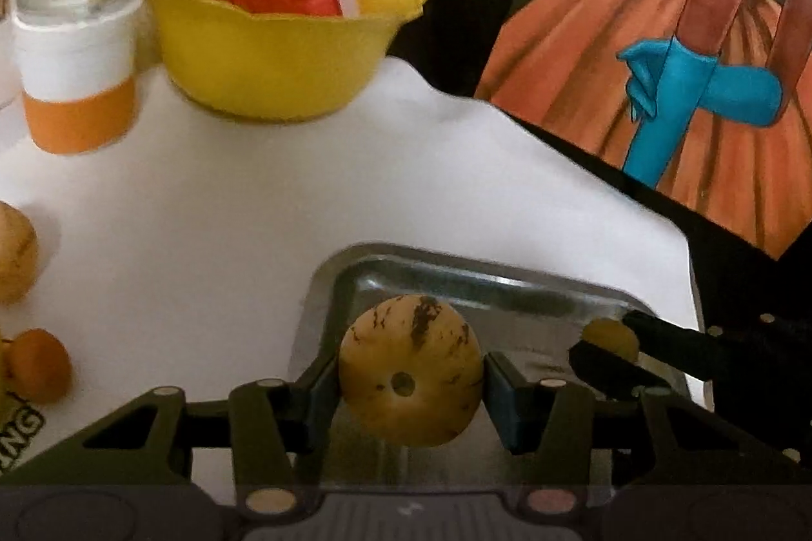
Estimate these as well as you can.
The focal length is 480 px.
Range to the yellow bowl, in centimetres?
It's roughly 26.1 cm from the lens.
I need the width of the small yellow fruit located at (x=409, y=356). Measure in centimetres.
I'd estimate 4.2 cm.
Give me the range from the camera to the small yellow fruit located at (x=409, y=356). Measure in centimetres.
Estimated at 13.2 cm.
